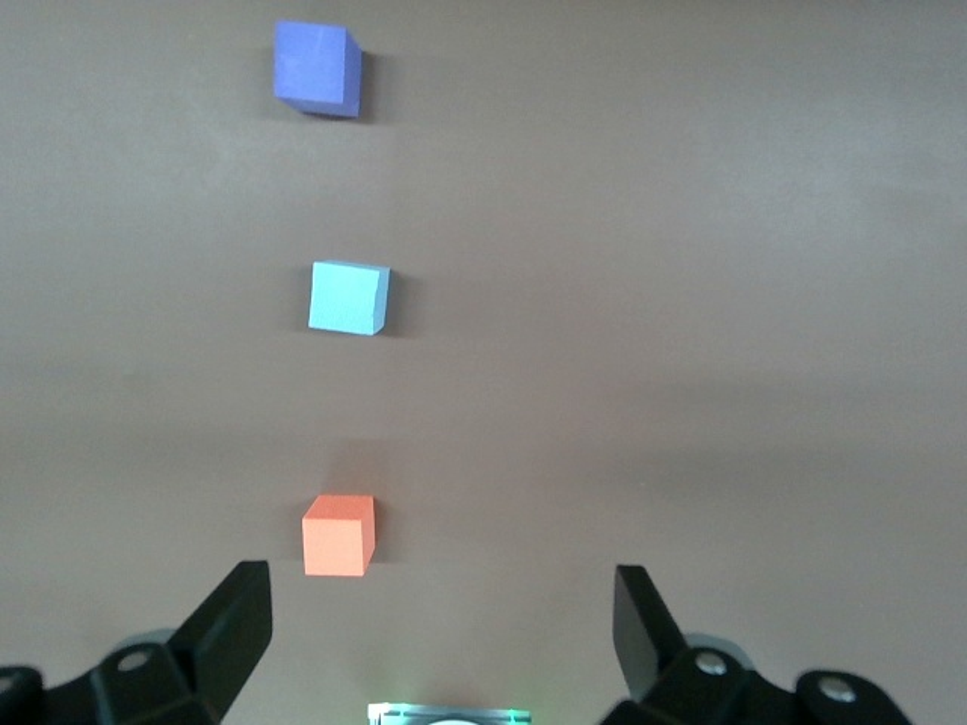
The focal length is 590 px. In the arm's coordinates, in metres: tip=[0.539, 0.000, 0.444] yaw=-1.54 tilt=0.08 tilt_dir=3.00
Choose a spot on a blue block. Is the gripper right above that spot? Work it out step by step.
Blue block: at (349, 296)
Spot straight below the gripper: (478, 340)
Offset right in the picture ≈ -0.113 m
Offset up in the picture ≈ 0.051 m
Picture right, in the arm's axes = (cos(yaw), sin(yaw)) = (cos(-1.54), sin(-1.54)) = (0.031, -1.000)
Picture up, in the arm's axes = (-sin(yaw), cos(yaw)) = (1.000, 0.031)
Move = offset right × picture right + offset up × picture up = -0.113 × (0.031, -1.000) + 0.051 × (1.000, 0.031) = (0.047, 0.115) m
Goal = tip + move = (0.539, 0.000) + (0.047, 0.115) = (0.586, 0.115) m
Distance to move = √(0.047² + 0.115²) = 0.124 m
Lined up (within 0.02 m)? 0.124 ≥ 0.02, so no
